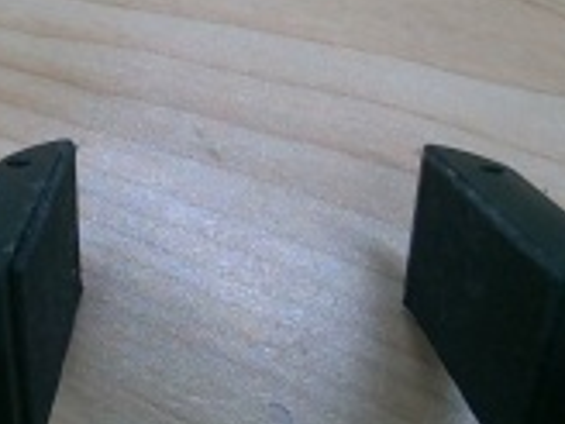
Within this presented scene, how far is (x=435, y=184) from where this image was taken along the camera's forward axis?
0.09 m

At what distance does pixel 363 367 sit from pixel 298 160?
0.111 ft

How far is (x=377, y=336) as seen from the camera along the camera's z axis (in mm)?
109

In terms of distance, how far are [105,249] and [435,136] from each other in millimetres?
57

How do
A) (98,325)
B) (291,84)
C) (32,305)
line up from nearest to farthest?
(32,305)
(98,325)
(291,84)

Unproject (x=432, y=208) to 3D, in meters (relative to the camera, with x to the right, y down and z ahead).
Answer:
(0.017, -0.001, 0.092)

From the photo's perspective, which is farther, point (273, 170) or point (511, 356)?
point (273, 170)

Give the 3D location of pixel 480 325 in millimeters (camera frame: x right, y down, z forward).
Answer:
(20, 12, 83)

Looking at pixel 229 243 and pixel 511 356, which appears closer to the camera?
pixel 511 356

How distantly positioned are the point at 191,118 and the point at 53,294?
0.05m

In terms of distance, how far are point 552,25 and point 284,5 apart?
0.05 m

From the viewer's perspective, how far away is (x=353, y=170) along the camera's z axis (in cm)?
12.1

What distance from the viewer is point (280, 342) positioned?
107 millimetres

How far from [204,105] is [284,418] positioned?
5.2cm

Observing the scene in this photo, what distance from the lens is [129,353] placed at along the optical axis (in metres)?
0.10

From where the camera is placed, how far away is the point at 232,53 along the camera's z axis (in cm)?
12.9

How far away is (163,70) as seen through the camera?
0.413ft

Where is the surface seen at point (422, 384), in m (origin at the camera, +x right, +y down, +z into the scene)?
(0.019, 0.023, 0.107)

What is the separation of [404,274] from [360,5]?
52 millimetres

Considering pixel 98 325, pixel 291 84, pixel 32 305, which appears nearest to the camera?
pixel 32 305

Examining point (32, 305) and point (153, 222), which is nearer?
point (32, 305)

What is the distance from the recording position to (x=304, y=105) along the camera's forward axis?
12.6 cm

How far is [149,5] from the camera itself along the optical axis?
0.433 ft
